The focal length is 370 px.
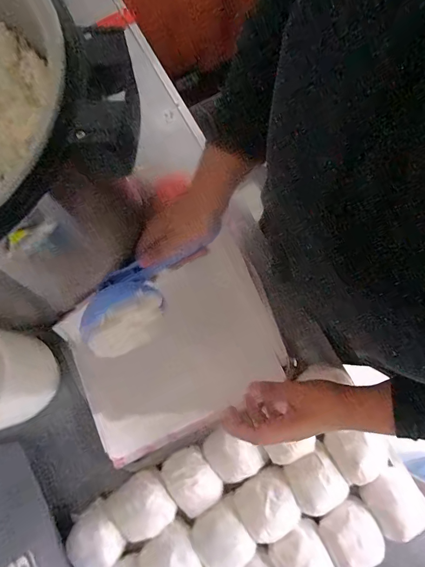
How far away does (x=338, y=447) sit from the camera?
0.506 m

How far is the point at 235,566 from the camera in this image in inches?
19.05

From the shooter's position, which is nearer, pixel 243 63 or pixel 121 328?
pixel 121 328

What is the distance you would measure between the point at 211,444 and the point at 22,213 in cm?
38.7

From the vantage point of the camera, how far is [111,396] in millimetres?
551

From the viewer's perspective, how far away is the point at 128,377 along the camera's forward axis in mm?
555

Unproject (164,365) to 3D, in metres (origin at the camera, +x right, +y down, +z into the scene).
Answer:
(-0.073, 0.124, 0.555)

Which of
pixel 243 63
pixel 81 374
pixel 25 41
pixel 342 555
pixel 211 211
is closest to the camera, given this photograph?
pixel 211 211

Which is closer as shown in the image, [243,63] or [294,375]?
[294,375]

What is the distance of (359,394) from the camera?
39.0 centimetres

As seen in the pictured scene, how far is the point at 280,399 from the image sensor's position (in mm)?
401

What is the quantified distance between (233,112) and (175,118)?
387 mm

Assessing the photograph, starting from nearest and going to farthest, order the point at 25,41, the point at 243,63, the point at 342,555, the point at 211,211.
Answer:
the point at 211,211
the point at 25,41
the point at 342,555
the point at 243,63

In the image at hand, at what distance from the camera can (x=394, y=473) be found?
511mm

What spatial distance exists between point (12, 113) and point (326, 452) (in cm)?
59.7

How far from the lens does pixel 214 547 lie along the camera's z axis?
482 millimetres

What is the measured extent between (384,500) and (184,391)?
30.6 cm

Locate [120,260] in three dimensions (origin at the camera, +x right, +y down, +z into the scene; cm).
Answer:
(-13.3, -3.3, 52.8)

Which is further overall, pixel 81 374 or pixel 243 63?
pixel 243 63

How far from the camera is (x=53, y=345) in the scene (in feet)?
1.823

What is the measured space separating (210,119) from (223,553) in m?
0.983

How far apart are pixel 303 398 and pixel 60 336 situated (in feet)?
1.226

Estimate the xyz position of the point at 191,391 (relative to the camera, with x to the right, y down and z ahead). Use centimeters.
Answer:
(-3.1, 16.1, 54.4)
